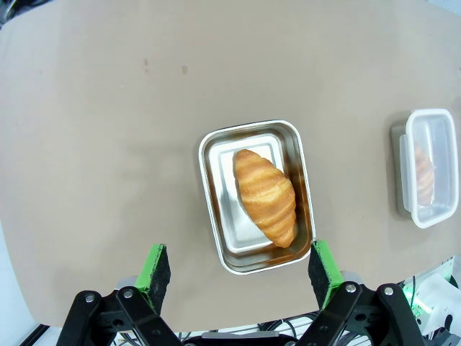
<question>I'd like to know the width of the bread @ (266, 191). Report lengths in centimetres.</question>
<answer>Roughly 6.7 centimetres.</answer>
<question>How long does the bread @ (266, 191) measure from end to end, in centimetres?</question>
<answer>Roughly 12.7 centimetres.</answer>
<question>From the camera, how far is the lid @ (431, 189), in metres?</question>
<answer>Roughly 0.361 metres.</answer>
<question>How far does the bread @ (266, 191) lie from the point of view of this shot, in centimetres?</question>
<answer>Roughly 32.0 centimetres.</answer>
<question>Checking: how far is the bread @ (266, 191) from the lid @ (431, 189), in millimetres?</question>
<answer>Roughly 309 millimetres.</answer>
